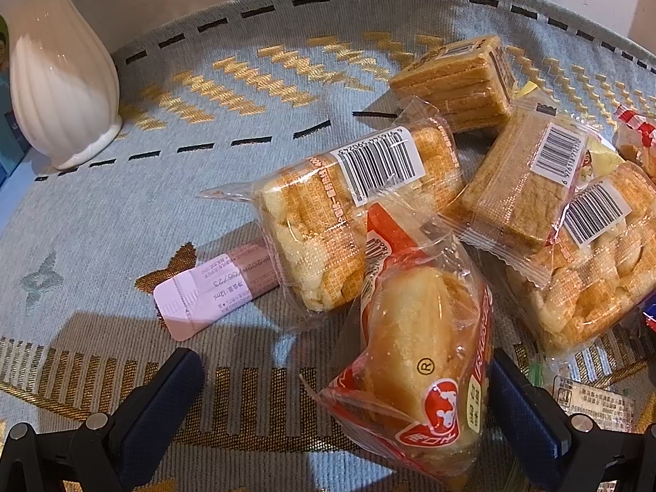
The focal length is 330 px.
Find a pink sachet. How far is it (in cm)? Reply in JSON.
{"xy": [213, 289], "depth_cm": 12.1}
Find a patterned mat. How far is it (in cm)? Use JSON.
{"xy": [127, 242], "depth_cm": 14.7}
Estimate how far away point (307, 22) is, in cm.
18.6
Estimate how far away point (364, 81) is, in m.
0.199
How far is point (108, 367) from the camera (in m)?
0.108
